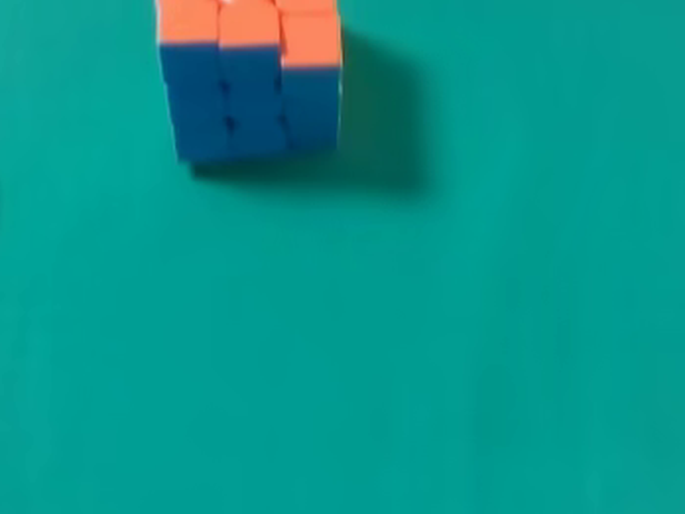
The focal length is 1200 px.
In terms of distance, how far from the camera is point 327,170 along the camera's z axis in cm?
42.3

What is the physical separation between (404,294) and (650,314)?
0.260 feet

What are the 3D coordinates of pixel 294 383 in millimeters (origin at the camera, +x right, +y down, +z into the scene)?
(-15, 40, 384)

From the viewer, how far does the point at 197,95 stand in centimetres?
38.9

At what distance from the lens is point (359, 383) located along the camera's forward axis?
1.264ft

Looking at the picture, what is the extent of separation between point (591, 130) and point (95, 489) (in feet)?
0.697

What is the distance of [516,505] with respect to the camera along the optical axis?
36.9cm

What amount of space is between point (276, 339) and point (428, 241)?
6.3 centimetres

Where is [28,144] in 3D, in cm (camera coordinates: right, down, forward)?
(-11.2, -4.0, 42.2)

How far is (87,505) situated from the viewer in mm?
362

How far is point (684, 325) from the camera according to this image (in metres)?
0.401

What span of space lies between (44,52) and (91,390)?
0.138m

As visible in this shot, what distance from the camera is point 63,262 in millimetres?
401

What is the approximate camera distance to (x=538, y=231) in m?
0.415

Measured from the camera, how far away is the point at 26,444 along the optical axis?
370 mm

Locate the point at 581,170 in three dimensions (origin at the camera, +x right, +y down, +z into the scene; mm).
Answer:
(83, -30, 427)

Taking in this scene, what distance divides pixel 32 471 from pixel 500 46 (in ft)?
0.748

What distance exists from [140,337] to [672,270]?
0.581ft

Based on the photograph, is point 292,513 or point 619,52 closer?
point 292,513

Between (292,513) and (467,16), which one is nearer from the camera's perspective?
(292,513)
